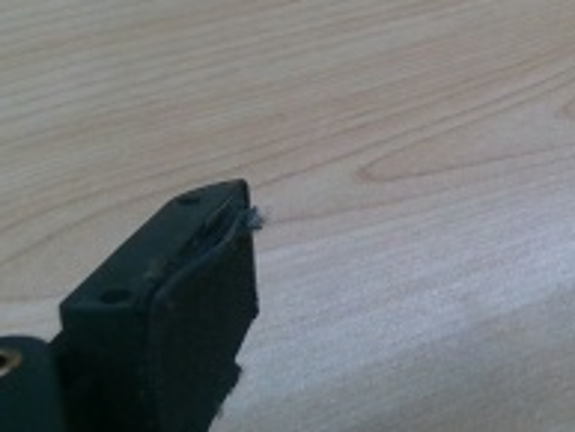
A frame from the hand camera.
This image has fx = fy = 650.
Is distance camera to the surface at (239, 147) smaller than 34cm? Yes
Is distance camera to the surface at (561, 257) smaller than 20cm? Yes
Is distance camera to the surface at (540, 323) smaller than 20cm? Yes
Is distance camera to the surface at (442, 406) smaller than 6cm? No
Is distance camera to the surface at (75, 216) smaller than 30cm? Yes
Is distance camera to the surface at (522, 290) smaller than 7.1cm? No
